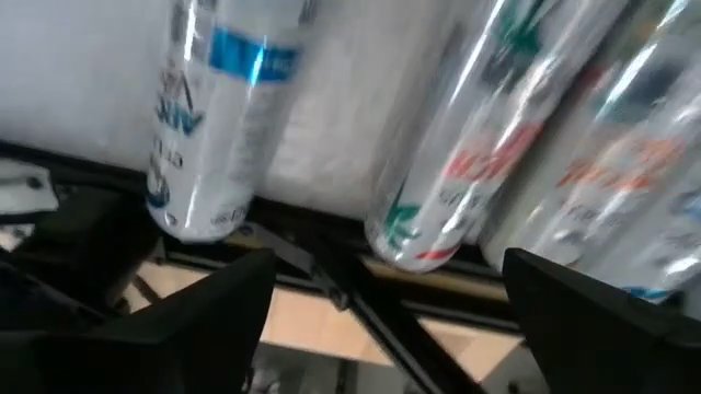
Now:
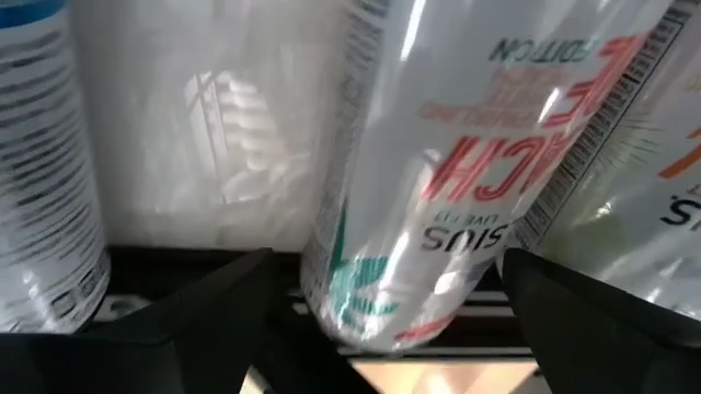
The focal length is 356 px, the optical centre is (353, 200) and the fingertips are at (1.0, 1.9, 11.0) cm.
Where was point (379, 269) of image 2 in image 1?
[416, 211]
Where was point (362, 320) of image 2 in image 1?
[400, 242]
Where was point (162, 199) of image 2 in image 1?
[284, 170]
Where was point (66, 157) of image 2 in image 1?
[267, 142]
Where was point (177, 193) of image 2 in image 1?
[293, 168]
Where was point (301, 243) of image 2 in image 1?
[363, 211]
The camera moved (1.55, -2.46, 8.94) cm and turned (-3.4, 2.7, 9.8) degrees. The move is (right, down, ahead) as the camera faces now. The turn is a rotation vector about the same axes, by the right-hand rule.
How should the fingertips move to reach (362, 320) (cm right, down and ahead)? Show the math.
Match in image 1: (400, 242)
Lens distortion: small
With the camera's turn undone = (400, 242) rotated by (3.4, -2.7, -9.8) degrees = (388, 214)
Disparity in y = 214 - 320 = -106 px
Pixels from centre = 214 - 200 = 14 px
Depth = (focal length * move down - pixels from centre * move ahead) / disparity = (356 * (-2.46) - 14 * 8.94) / (-106) = (-875.76 - 125.16) / (-106) = -1000.92 / (-106) = 9.4 cm
Right of the camera = (x - centre x) * depth / focal length = (362 - 353) * 9.4 / 356 = 0.2 cm
Down from the camera = (y - centre y) * depth / focal length = (320 - 200) * 9.4 / 356 = 3.2 cm
From the fingertips = (right, down, depth) - fingertips = (0.2, 3.2, 9.4) - (1.0, 1.9, 11.0) = (-0.8, 1.3, -1.6) cm
Between the fingers? yes
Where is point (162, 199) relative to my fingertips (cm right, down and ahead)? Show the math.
Match in image 1: (284, 170)
Lens distortion: small
With the camera's turn undone = (284, 170) rotated by (3.4, -2.7, -9.8) degrees = (260, 162)
Disparity in x = 260 - 162 = 98 px
Pixels from centre = 260 - 353 = -93 px
Depth = (focal length * move right - pixels from centre * move ahead) / disparity = (356 * 1.55 - (-93) * 8.94) / 98 = (551.8 - (-831.42)) / 98 = 1383.22 / 98 = 14.1 cm
Right of the camera = (x - centre x) * depth / focal length = (162 - 353) * 14.1 / 356 = -7.6 cm
Down from the camera = (y - centre y) * depth / focal length = (199 - 200) * 14.1 / 356 = 0.0 cm
From the fingertips = (right, down, depth) - fingertips = (-7.6, 0.0, 14.1) - (1.0, 1.9, 11.0) = (-8.6, -1.9, 3.1) cm
Between the fingers? no
